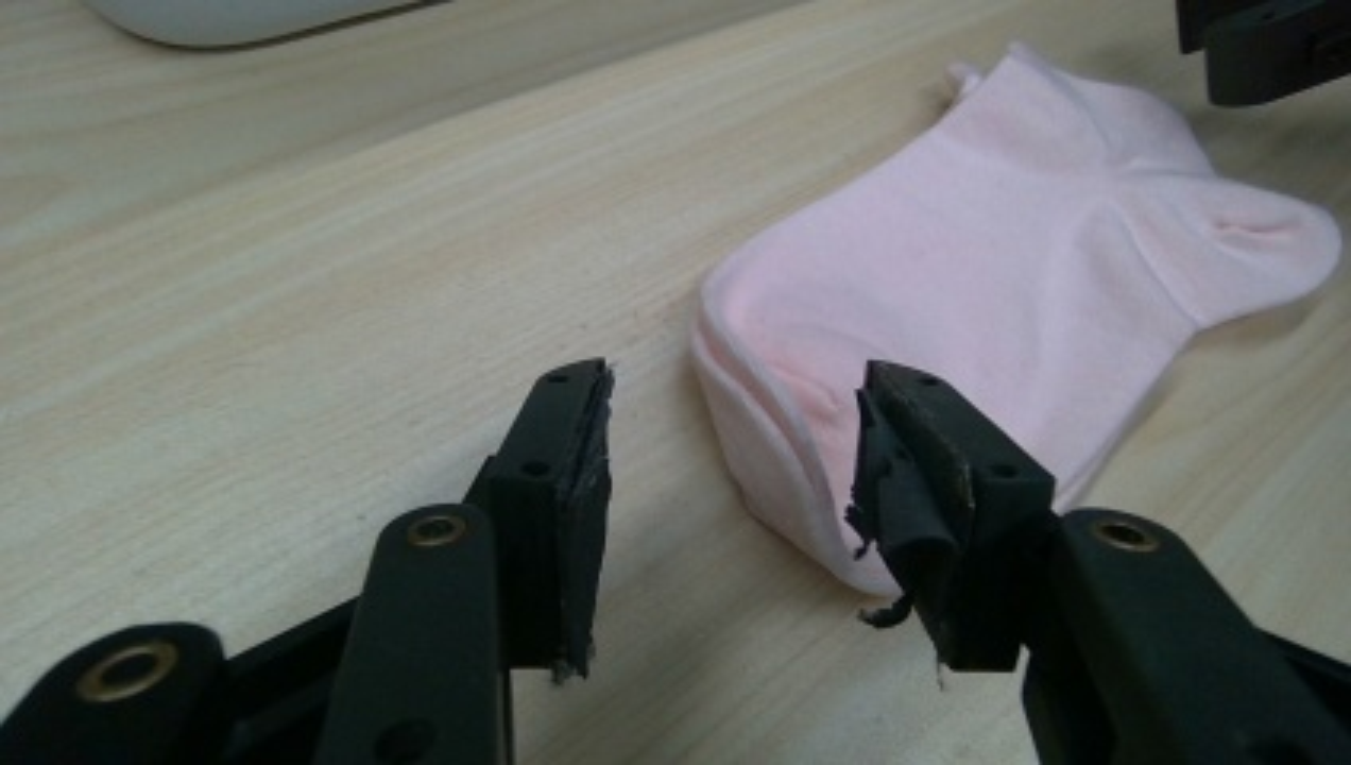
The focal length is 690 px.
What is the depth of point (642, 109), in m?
0.180
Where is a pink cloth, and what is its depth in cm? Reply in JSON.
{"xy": [1021, 262], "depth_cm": 16.2}
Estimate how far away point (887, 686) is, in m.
0.118
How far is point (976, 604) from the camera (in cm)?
6.9
